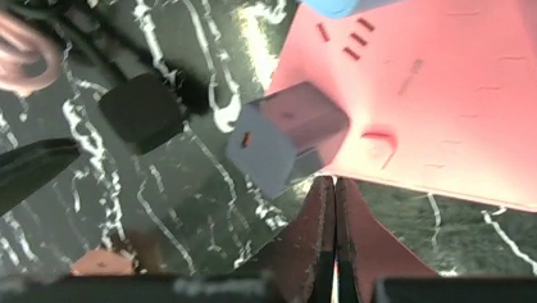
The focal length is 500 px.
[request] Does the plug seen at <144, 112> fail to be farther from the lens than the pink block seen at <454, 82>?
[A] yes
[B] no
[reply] [B]
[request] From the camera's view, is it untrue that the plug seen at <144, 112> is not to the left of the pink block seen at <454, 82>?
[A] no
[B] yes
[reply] [B]
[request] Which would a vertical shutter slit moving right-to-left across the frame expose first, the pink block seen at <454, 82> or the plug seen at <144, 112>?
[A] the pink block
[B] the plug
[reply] [A]
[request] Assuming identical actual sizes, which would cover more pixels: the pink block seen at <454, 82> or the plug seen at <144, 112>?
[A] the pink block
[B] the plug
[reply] [A]
